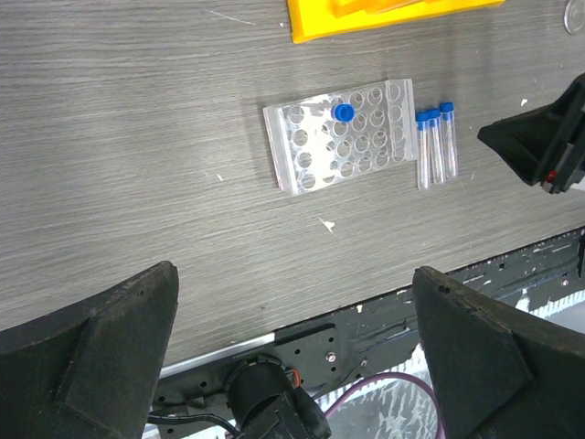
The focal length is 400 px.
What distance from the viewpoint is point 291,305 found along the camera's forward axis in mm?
412

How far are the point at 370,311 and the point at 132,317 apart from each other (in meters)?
0.378

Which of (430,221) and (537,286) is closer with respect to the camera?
(430,221)

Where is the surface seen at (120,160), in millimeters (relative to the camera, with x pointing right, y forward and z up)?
(-136, 313, 46)

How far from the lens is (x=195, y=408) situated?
0.394 metres

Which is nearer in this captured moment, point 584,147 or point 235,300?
point 584,147

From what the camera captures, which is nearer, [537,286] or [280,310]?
[280,310]

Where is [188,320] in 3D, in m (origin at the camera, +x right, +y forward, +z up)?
(-0.098, 0.373, -0.095)

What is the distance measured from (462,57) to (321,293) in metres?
0.289

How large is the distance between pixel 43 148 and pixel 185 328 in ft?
0.636

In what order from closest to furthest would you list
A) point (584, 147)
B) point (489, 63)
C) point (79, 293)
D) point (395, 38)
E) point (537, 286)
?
point (584, 147) → point (79, 293) → point (395, 38) → point (489, 63) → point (537, 286)

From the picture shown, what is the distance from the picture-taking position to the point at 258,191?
364 mm

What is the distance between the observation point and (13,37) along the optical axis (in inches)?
10.56

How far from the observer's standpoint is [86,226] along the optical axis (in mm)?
318

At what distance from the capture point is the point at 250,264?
38.1cm

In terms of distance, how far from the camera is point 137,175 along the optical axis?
0.322 meters

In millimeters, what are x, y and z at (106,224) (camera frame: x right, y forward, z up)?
(-151, 323, -4)

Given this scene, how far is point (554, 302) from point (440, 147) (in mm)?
349

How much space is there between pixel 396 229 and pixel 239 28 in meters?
0.256

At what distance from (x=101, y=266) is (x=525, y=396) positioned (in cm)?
32.8

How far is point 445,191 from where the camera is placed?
0.449m

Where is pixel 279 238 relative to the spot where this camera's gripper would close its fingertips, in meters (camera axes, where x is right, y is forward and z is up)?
(-0.013, 0.236, 0.001)

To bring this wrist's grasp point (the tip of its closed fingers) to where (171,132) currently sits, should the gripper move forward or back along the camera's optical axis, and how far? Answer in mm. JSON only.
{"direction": "forward", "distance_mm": 173}

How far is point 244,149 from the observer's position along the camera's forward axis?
0.349 m

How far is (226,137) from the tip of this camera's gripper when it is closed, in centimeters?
21.8

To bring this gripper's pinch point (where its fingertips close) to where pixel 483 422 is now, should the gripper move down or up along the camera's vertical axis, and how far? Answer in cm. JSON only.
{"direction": "down", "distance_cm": 2.9}

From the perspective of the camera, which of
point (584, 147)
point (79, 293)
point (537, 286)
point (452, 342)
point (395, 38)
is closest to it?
point (452, 342)
